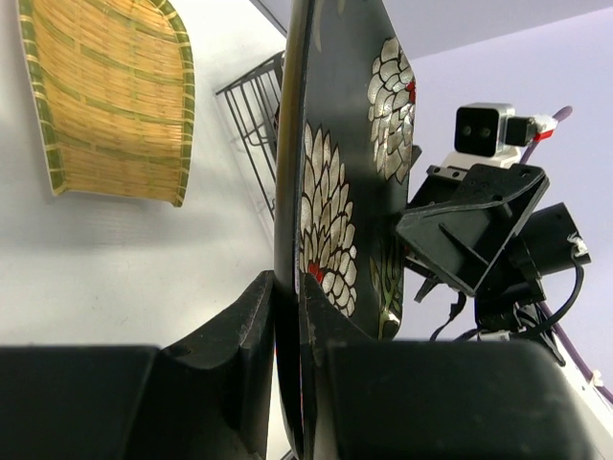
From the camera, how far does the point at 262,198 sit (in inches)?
21.88

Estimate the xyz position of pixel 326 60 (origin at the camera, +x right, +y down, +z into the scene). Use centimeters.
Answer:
(1.1, -8.2, 17.4)

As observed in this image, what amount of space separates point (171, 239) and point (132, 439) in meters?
0.376

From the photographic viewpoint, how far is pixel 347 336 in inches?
3.25

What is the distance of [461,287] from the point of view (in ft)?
0.790

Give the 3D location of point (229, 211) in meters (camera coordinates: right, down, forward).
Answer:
(-0.094, -0.032, 0.480)

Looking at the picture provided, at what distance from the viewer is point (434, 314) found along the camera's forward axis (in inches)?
31.83

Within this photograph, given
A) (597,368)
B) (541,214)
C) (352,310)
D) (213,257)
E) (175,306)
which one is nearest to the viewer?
(352,310)

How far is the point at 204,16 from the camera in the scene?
1.529ft

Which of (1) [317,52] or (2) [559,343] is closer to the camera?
(1) [317,52]

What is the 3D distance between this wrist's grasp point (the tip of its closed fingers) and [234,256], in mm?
344

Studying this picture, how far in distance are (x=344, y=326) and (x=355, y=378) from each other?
0.186ft

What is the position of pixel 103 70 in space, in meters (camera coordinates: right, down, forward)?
(-0.173, -0.144, 0.322)

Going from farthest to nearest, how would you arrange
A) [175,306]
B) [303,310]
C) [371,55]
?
[175,306], [371,55], [303,310]

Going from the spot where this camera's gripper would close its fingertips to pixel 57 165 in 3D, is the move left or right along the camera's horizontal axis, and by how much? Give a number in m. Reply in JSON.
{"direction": "left", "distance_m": 0.164}

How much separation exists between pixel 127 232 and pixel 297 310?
0.277 metres

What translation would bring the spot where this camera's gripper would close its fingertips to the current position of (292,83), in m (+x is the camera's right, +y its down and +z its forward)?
(0.002, -0.064, -0.035)

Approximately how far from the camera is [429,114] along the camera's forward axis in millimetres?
826

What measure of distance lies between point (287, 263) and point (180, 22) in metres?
0.361

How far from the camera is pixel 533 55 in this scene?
741 millimetres

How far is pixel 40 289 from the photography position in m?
0.269

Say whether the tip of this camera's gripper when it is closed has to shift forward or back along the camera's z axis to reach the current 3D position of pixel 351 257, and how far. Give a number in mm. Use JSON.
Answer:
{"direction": "forward", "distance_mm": 70}

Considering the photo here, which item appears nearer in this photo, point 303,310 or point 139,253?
point 303,310

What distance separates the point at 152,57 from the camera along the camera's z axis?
364mm

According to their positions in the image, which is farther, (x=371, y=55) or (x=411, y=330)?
(x=411, y=330)

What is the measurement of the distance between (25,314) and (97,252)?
0.232 ft

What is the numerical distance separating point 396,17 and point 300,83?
701 mm
